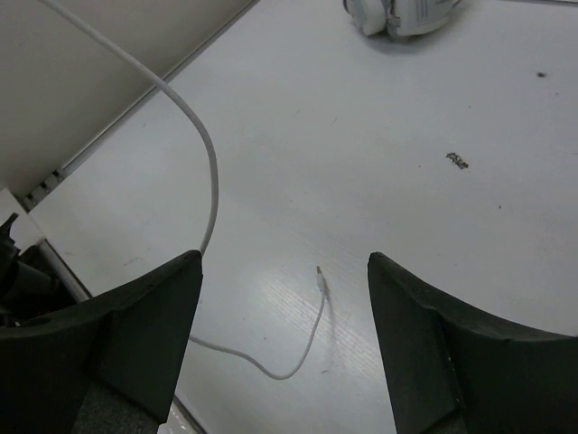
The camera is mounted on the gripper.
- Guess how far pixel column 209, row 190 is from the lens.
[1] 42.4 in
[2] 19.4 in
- 2
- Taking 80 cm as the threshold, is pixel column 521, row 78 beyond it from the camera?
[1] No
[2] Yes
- 1
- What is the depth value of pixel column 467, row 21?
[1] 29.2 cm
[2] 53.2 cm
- 2
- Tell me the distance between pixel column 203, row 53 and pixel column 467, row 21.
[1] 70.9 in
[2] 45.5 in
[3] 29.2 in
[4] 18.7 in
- 4
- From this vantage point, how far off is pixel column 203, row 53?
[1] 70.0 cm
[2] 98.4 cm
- 1
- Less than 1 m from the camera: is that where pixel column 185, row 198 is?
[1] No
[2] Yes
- 2
